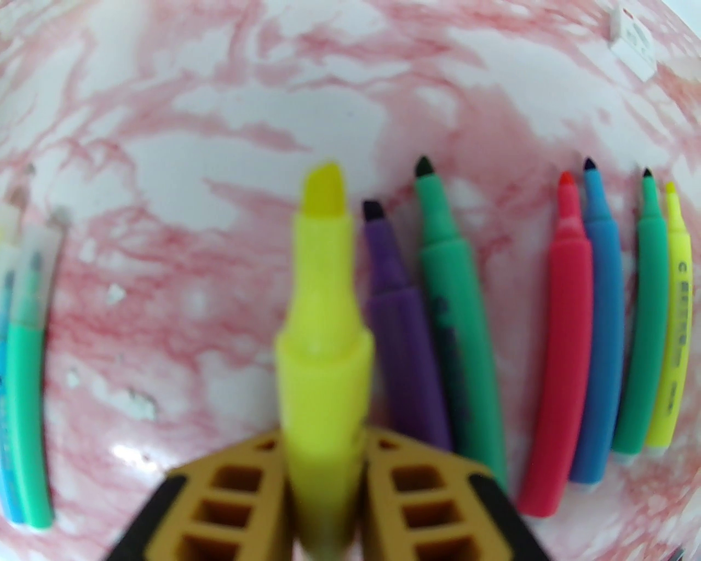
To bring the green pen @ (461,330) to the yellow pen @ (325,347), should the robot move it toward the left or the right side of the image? left
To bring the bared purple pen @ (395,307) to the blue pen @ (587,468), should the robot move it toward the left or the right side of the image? right
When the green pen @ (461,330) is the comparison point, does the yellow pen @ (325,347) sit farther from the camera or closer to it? closer
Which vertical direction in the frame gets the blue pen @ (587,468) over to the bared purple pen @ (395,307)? up
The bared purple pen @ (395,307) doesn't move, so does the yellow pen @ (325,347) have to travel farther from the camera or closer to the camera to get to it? farther
